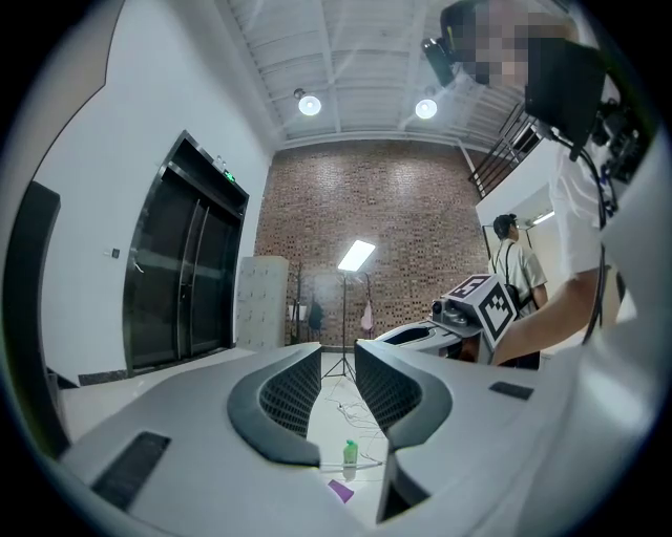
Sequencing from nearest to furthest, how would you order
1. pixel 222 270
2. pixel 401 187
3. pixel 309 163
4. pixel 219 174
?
pixel 219 174
pixel 222 270
pixel 401 187
pixel 309 163

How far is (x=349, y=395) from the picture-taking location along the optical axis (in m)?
1.364

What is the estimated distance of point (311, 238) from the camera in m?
3.307

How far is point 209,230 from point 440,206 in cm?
472.9

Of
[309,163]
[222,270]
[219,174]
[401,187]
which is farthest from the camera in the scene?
[309,163]

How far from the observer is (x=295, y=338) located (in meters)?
2.610

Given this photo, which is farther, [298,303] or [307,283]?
[307,283]

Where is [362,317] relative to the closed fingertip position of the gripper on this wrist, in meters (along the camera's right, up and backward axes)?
(0.461, -0.949, -2.740)

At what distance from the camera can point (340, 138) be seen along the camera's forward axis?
3.888 meters

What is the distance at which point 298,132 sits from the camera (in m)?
4.013

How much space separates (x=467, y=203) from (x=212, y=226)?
216.25 inches

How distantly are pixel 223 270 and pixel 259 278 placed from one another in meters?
0.763

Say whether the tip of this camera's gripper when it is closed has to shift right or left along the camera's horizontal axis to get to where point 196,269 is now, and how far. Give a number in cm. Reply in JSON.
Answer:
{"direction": "left", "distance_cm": 227.3}

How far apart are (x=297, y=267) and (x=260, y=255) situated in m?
0.960

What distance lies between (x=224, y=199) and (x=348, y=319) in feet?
10.871

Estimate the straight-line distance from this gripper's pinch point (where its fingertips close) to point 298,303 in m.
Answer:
2.781

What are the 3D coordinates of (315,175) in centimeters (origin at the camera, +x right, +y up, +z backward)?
(-55.7, 222.9, -368.1)

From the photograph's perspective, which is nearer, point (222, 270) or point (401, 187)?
point (222, 270)

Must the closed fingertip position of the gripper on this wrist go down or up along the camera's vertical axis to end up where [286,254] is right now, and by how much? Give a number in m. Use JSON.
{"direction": "up", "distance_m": 0.256}

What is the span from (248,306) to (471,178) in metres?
6.060

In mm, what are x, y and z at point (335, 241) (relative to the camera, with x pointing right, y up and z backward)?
(-44, 454, -3230)

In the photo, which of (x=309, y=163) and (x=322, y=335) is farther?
(x=309, y=163)

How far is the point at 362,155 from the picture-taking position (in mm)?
3688

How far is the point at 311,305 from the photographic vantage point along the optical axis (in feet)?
9.856

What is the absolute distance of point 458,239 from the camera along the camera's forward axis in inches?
115.30

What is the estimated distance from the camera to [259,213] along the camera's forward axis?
3.619 metres

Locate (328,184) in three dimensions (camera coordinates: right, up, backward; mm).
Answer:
(-228, 1923, -3574)
